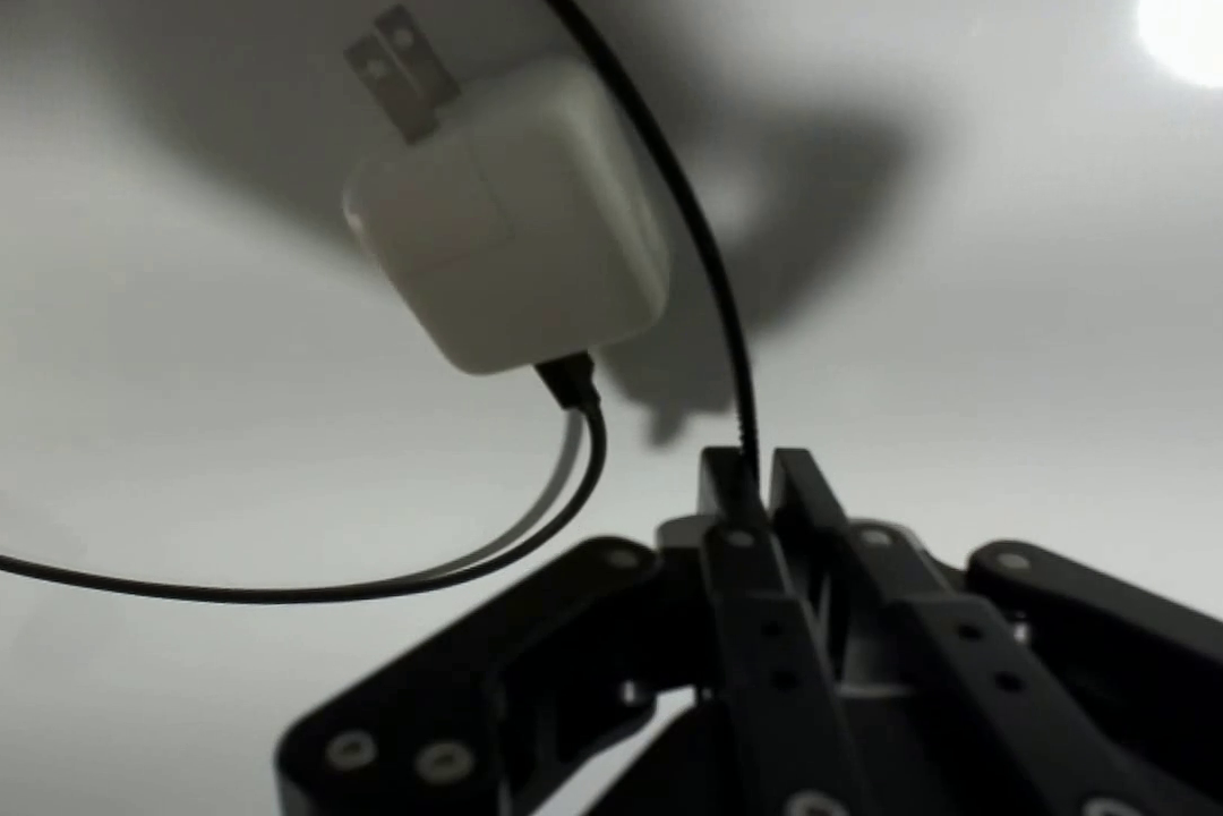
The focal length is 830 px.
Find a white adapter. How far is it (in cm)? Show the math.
Position in the image: (502, 217)
Edge pixels: (357, 234), (622, 129)
Size in the image = sqrt((622 - 357)^2 + (234 - 129)^2) = 285 px
True size: about 4.8 cm
Distance = focal length * true size / size in the image = 830 * 4.8 / 285 = 14.0 cm
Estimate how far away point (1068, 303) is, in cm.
16.7
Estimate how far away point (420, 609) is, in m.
0.267
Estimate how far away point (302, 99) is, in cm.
15.4
